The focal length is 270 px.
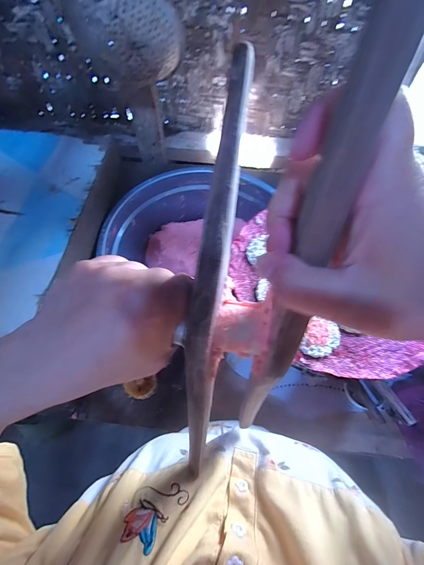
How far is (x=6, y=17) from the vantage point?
1.939ft

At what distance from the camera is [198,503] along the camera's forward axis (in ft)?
0.70

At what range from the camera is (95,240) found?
54.9cm

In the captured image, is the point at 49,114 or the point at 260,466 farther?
the point at 49,114

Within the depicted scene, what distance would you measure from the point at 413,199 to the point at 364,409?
1.927 ft

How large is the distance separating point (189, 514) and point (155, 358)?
137 millimetres

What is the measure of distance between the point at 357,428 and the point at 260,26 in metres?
0.84

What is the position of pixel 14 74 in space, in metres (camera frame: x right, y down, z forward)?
(-0.483, -0.504, 0.699)

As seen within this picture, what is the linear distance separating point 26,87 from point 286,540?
1012mm

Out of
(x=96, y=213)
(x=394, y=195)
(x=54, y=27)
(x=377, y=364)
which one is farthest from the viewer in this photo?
(x=54, y=27)

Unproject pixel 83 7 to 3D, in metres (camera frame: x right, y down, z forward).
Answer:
(-0.188, -0.398, 0.424)

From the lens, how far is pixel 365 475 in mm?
516

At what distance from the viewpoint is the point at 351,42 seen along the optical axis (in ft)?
1.89

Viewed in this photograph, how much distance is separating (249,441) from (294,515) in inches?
3.61

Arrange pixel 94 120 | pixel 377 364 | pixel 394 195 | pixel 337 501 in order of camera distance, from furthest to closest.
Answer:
pixel 94 120 → pixel 377 364 → pixel 337 501 → pixel 394 195

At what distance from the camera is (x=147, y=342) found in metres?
0.16

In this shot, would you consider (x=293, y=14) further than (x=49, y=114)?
No

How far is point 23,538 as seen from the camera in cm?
18.8

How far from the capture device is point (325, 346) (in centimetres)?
44.1

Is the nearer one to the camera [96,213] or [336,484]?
[336,484]

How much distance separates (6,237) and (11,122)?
559 millimetres

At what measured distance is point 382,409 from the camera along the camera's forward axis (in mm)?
551

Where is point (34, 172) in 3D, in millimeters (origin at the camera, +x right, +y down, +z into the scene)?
(-348, -211, 548)
